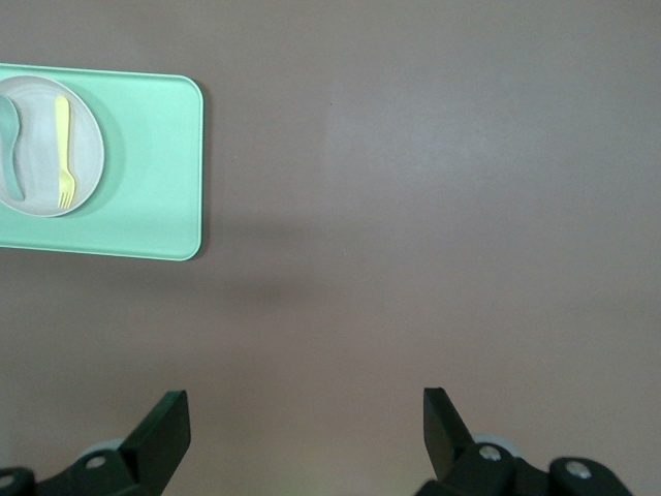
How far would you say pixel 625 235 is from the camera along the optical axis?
0.570 metres

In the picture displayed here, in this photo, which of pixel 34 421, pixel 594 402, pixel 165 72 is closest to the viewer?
pixel 165 72

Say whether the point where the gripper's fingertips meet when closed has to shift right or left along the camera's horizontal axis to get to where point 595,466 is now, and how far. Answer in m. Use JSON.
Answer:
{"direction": "right", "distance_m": 0.073}

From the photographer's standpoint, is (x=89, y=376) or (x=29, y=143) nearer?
(x=29, y=143)

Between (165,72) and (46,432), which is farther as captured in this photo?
(46,432)

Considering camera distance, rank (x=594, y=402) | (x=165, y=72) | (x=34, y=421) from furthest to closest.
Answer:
(x=34, y=421)
(x=594, y=402)
(x=165, y=72)

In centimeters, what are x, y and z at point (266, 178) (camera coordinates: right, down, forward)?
(-9.6, -10.4, 58.1)

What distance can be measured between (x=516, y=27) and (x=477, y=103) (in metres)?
0.109

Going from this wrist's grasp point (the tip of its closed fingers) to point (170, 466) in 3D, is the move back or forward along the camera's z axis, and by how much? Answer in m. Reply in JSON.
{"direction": "back", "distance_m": 0.031}

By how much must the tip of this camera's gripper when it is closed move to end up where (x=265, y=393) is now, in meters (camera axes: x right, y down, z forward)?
(-0.097, 0.170, 0.476)

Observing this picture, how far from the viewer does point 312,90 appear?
0.557 metres

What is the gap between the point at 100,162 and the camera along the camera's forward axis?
0.584m

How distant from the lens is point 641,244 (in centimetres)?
57.1

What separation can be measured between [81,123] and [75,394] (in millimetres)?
435

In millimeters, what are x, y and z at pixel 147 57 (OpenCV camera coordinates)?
(-263, -272, 561)

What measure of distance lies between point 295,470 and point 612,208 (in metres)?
0.636

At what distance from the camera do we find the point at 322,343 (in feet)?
2.036

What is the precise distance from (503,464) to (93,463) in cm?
10.4

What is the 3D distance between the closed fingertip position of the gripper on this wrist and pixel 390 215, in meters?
0.443

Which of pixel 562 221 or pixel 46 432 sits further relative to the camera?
pixel 46 432

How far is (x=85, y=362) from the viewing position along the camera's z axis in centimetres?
64.6

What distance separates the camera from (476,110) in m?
0.551

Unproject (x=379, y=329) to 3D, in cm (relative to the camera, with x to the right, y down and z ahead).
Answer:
(7.1, 12.2, 61.2)

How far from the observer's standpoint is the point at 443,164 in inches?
22.29

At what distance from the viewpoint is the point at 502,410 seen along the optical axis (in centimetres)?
62.5

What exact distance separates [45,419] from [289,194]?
563mm

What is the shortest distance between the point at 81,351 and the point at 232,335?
255mm
